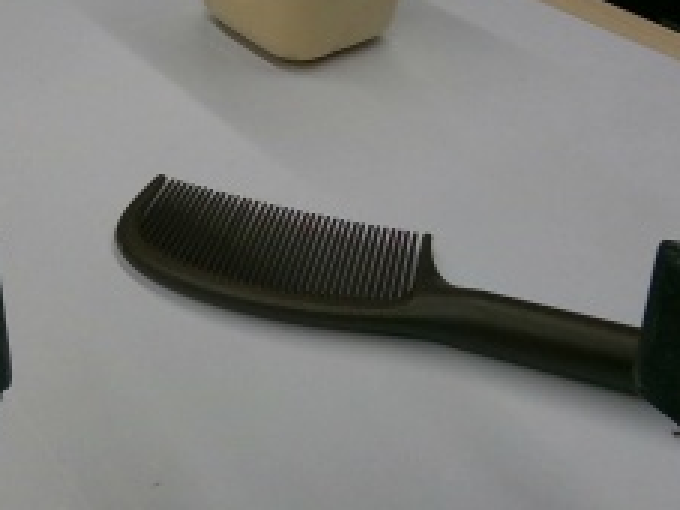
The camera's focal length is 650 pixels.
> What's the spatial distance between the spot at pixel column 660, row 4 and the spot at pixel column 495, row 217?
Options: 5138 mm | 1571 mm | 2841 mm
1571 mm
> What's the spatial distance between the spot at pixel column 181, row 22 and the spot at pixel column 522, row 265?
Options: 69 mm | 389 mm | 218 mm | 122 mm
218 mm
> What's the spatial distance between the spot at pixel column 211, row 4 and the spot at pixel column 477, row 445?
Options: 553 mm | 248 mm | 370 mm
248 mm
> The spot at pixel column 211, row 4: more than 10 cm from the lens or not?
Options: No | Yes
Yes
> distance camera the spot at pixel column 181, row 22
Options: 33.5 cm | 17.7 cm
33.5 cm
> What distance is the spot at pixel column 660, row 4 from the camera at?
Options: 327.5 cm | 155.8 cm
155.8 cm
